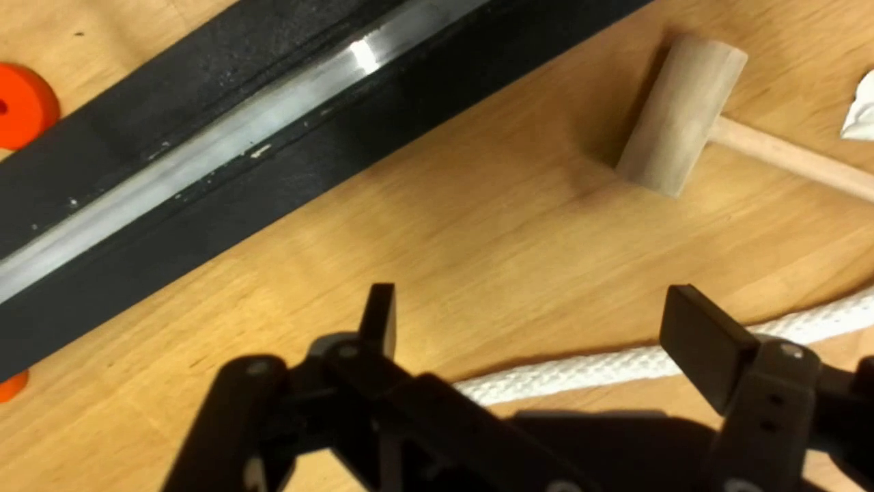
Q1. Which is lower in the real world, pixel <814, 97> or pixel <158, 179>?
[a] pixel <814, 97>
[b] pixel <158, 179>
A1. [a] pixel <814, 97>

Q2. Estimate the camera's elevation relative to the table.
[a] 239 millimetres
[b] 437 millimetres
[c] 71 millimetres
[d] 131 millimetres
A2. [a] 239 millimetres

